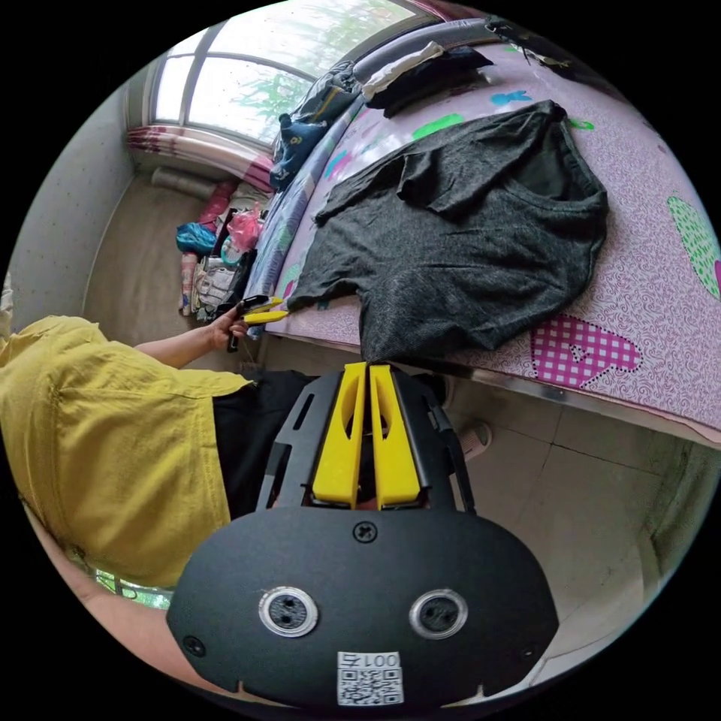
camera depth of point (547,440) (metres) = 0.506
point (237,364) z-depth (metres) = 2.367
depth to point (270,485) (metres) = 0.061
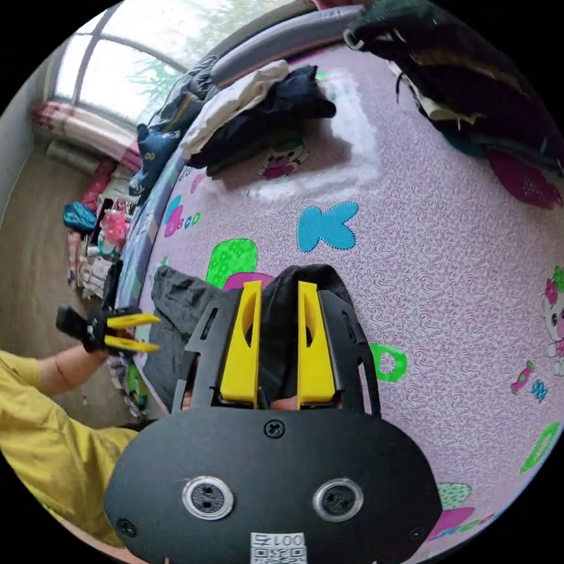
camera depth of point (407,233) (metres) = 0.167
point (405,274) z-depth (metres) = 0.162
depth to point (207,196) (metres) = 0.425
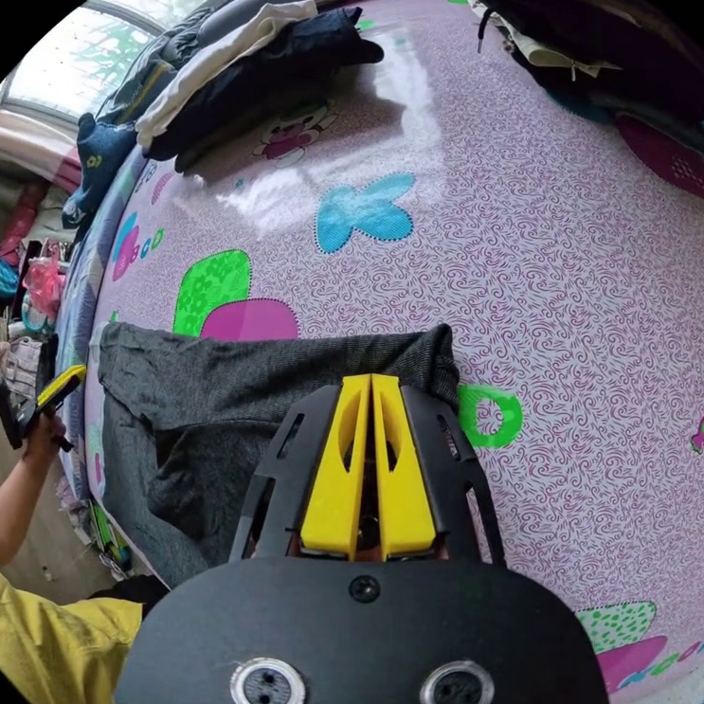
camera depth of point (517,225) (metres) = 0.145
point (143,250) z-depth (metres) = 0.372
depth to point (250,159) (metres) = 0.272
